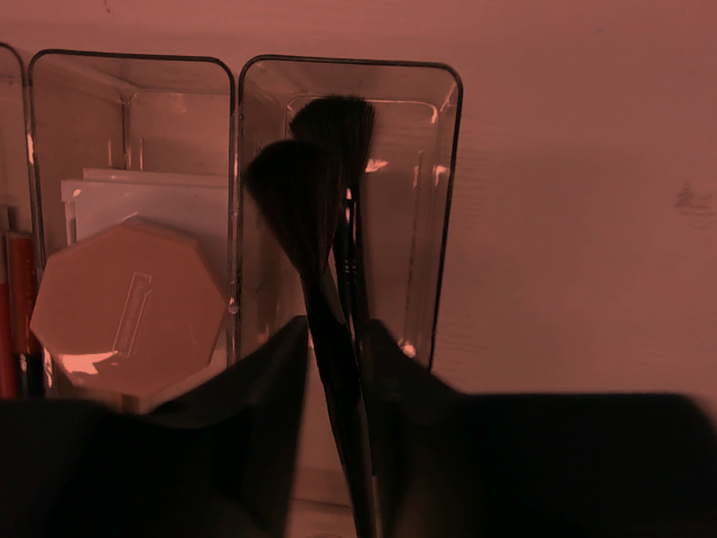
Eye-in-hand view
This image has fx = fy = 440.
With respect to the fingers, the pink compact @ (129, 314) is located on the left.
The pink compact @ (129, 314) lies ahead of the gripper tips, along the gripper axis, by 10 millimetres.
